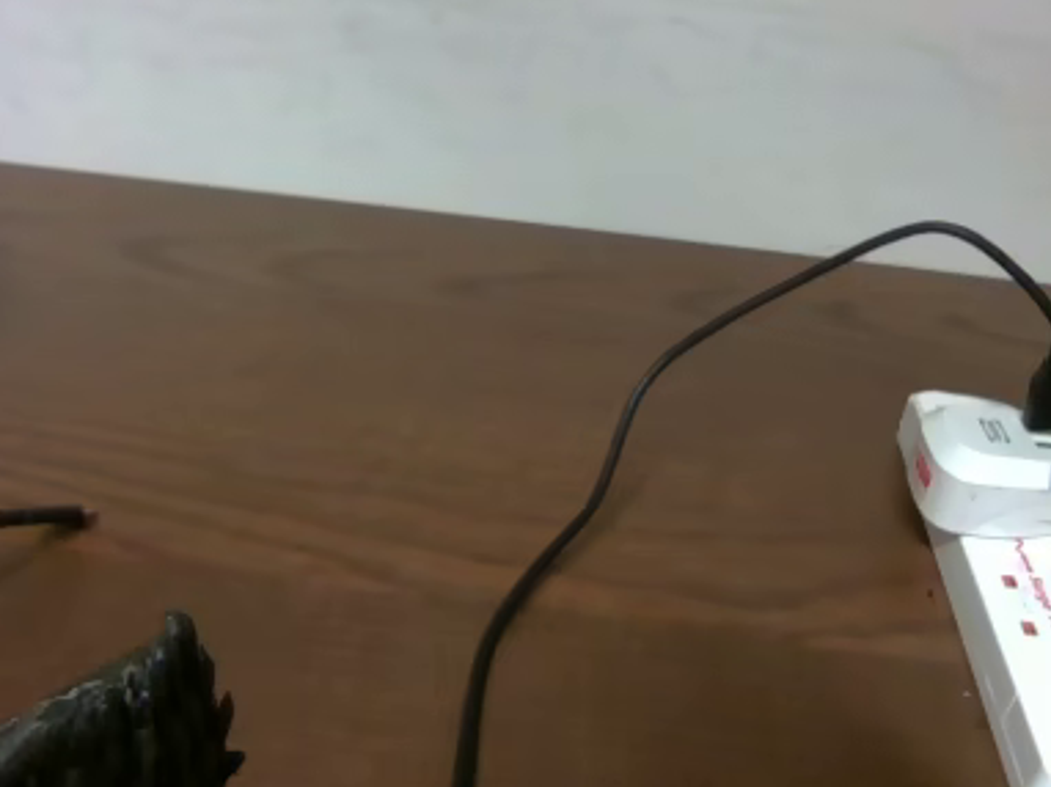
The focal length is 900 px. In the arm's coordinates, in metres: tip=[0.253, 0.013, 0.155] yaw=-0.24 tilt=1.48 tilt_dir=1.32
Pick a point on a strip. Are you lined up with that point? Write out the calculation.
Strip: at (1035, 593)
Going straight down, the gripper lands: below the picture
Error right in the picture ~ 0.153 m
Error up in the picture ~ 0.178 m
Picture right, in the arm's axes = (cos(yaw), sin(yaw)) = (cos(-0.24), sin(-0.24)) = (0.971, -0.238)
Picture up, in the arm's axes = (-sin(yaw), cos(yaw)) = (0.238, 0.971)
Move = error right * picture right + error up * picture up = 0.153 * (0.971, -0.238) + 0.178 * (0.238, 0.971) = (0.191, 0.136) m
Target = tip + move = (0.253, 0.013) + (0.191, 0.136) = (0.444, 0.149) m
Distance to move = sqrt(0.191**2 + 0.136**2) = 0.234 m
Lined up (within 0.02 m)? 0.234 >= 0.02, so no
